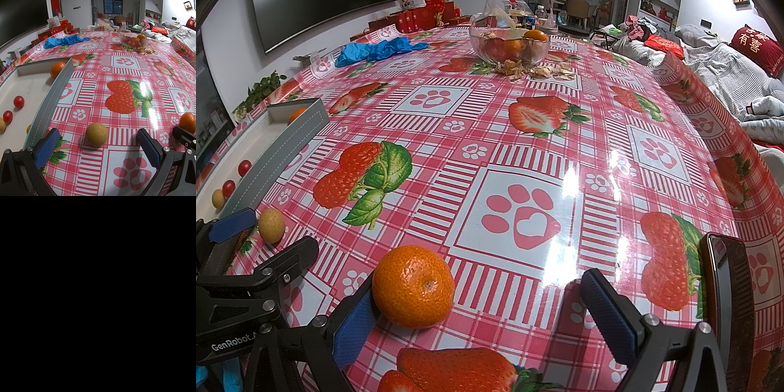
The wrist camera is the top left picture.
Given the table seen at [128, 83] and the longan seen at [96, 134], the farther one from the lens is the table.
In reality, the longan seen at [96, 134] is 25 millimetres wide.
The distance between the lens and the tray seen at [54, 95] is 134 millimetres.
